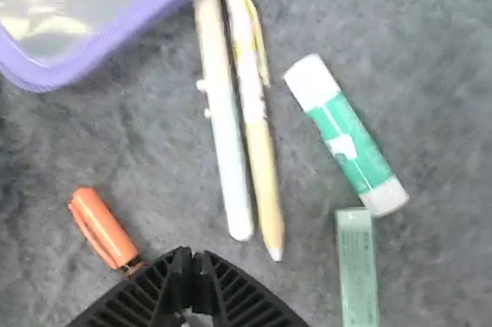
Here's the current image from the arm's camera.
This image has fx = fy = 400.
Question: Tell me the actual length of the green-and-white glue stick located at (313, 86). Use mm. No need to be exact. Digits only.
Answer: 84

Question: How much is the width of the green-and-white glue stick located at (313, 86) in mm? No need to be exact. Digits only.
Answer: 18

